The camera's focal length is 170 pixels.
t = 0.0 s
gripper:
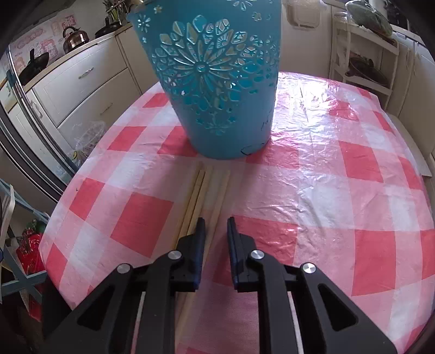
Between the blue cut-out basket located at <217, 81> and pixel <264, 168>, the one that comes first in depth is the blue cut-out basket located at <217, 81>.
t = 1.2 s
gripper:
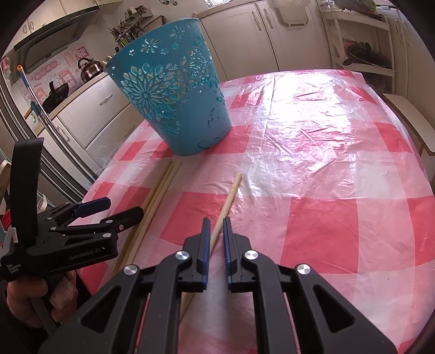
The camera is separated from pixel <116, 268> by 138 millimetres.
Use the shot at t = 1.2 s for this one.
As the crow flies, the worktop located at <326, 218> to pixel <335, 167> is 52 millimetres.
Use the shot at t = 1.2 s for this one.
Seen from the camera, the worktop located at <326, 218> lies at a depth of 100 millimetres.
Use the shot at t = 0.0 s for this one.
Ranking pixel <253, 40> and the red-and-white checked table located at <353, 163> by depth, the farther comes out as the red-and-white checked table located at <353, 163>.
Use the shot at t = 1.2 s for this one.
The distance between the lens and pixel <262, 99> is 251 millimetres.
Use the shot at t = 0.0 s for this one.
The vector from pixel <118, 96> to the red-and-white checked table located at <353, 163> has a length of 1437 millimetres.
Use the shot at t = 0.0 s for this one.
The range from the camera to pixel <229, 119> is 129 millimetres.
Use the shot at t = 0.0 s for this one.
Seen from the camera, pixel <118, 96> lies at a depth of 1017 millimetres.
